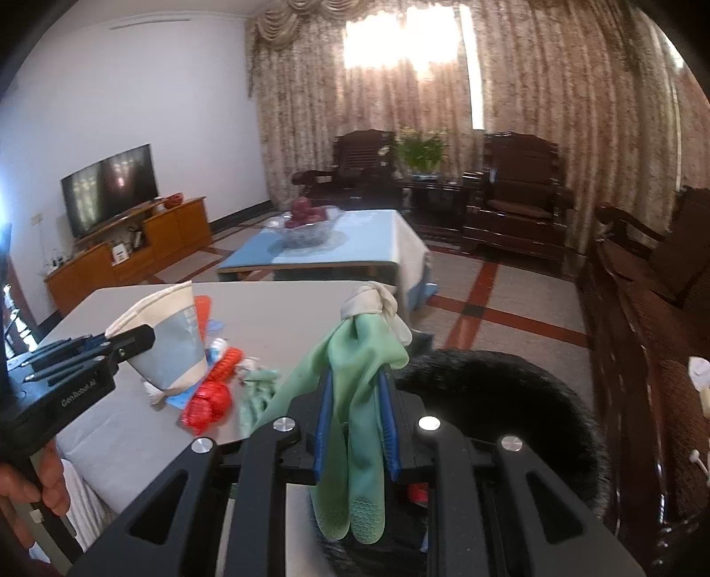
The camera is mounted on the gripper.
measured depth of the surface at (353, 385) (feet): 0.4
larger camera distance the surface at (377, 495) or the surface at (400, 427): surface at (377, 495)
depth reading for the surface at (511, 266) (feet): 5.6
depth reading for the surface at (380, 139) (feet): 8.0
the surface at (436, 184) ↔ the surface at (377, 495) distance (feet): 7.4
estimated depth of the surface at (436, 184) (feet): 6.5
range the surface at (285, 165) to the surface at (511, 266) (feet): 10.6
